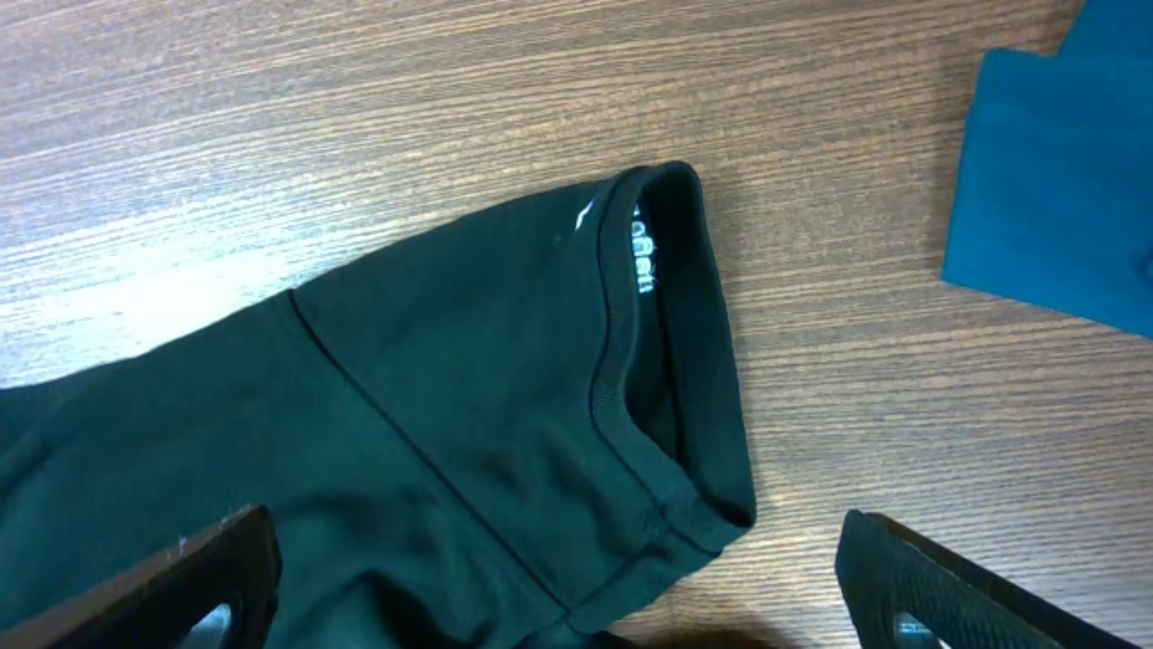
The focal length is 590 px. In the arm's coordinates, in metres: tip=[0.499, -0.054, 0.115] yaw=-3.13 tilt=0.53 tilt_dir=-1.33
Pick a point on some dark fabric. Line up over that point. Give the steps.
Dark fabric: at (399, 404)
Going straight down, the gripper lands at: (613, 446)
Error right in the picture ≈ -0.083 m
Error up in the picture ≈ 0.014 m
Picture right, in the arm's axes = (cos(yaw), sin(yaw)) = (cos(-3.13), sin(-3.13)) = (-1.000, -0.012)
Picture up, in the arm's axes = (-sin(yaw), cos(yaw)) = (0.012, -1.000)
Move = error right × picture right + error up × picture up = -0.083 × (-1.000, -0.012) + 0.014 × (0.012, -1.000) = (0.083, -0.013) m
Goal = tip + move = (0.499, -0.054) + (0.083, -0.013) = (0.582, -0.067) m
Length of the move = √(0.083² + (-0.013)²) = 0.084 m
Lined up before the move (within 0.02 m)? 0.084 ≥ 0.02, so no
